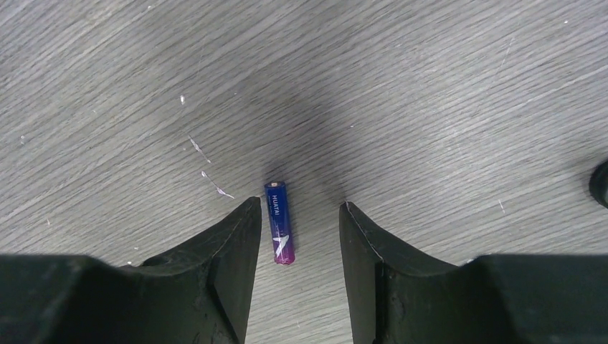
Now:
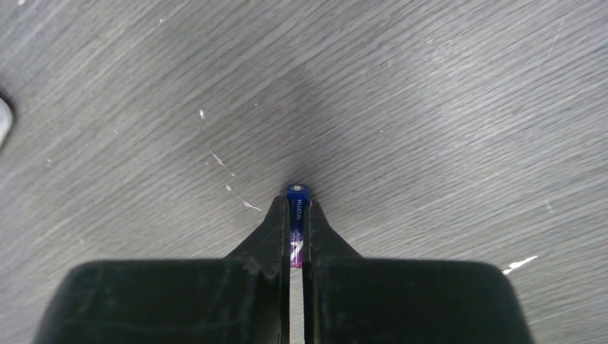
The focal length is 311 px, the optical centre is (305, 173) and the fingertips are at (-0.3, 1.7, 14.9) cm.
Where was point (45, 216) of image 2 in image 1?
[11, 194]
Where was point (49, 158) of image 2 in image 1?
[22, 135]
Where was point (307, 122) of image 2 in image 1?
[283, 114]
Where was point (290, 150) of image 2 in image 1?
[265, 139]
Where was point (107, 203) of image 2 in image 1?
[80, 183]
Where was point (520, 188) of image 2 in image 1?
[476, 187]
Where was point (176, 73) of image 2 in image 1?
[160, 58]
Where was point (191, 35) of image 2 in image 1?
[177, 23]
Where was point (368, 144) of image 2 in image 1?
[339, 138]
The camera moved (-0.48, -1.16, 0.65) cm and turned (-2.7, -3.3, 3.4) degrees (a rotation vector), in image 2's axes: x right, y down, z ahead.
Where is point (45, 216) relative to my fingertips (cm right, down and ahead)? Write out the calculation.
In image 1: (11, 194)
Lens distortion: small
Corrected for the turn = (11, 194) rotated by (2.7, 3.3, -3.4) degrees = (45, 195)
Parallax in y = 195 − 216 = -21 px
Pixels from centre = 195 − 173 = 22 px
Depth = (focal length × move down − pixels from centre × move ahead) ÷ parallax = (311 × (-1.16) − 22 × 0.65) ÷ (-21) = (-360.76 − 14.3) ÷ (-21) = -375.06 ÷ (-21) = 17.9 cm
Right of the camera ≈ -15.2 cm
Down from the camera ≈ 2.5 cm
From the fingertips = (right, down, depth) − fingertips = (-15.2, 2.5, 17.9) − (-0.3, 1.7, 14.9) = (-14.9, 0.8, 3.0) cm
Between the fingers? no
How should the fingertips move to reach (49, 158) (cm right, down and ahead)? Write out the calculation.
In image 1: (22, 135)
Lens distortion: small
Corrected for the turn = (22, 135) rotated by (2.7, 3.3, -3.4) degrees = (50, 138)
Parallax in y = 138 − 158 = -20 px
Pixels from centre = 138 − 173 = -35 px
Depth = (focal length × move down − pixels from centre × move ahead) ÷ parallax = (311 × (-1.16) − (-35) × 0.65) ÷ (-20) = (-360.76 − (-22.75)) ÷ (-20) = -338.01 ÷ (-20) = 16.9 cm
Right of the camera ≈ -14.1 cm
Down from the camera ≈ -0.8 cm
From the fingertips = (right, down, depth) − fingertips = (-14.1, -0.8, 16.9) − (-0.3, 1.7, 14.9) = (-13.8, -2.5, 2.0) cm
Between the fingers? no
